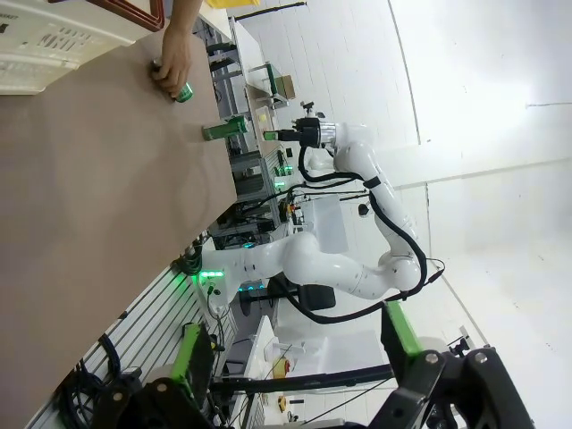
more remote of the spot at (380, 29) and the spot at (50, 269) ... The spot at (380, 29).
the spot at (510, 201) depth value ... 4.36 m.
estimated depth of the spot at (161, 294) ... 0.81 m.
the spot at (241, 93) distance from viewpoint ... 4.28 m.
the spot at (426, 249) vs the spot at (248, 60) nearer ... The spot at (248, 60).
